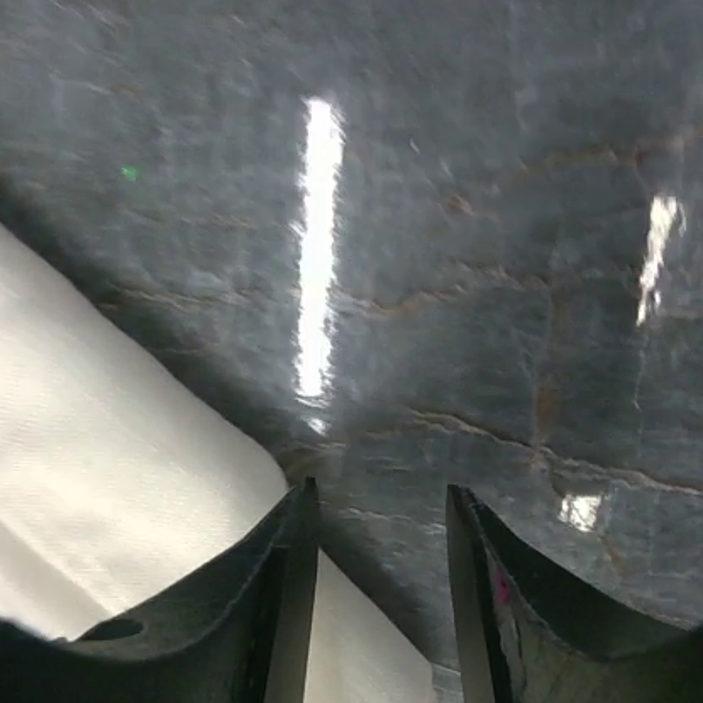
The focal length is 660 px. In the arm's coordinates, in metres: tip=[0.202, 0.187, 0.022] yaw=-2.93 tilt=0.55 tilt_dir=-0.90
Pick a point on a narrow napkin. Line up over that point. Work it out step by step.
Narrow napkin: at (38, 444)
Spot straight below the gripper: (395, 475)
Gap right in the picture: about -0.080 m
Gap up in the picture: about 0.011 m
Picture right, in the arm's axes = (cos(yaw), sin(yaw)) = (cos(-2.93), sin(-2.93)) = (-0.978, -0.210)
Picture up, in the arm's axes = (-sin(yaw), cos(yaw)) = (0.210, -0.978)
Move = gap right * picture right + gap up * picture up = -0.080 * (-0.978, -0.210) + 0.011 * (0.210, -0.978) = (0.081, 0.006) m
Target = tip + move = (0.202, 0.187) + (0.081, 0.006) = (0.283, 0.193) m
Length of the move = sqrt(0.081^2 + 0.006^2) = 0.081 m
Lined up before moving (within 0.02 m)? 0.081 >= 0.02, so no
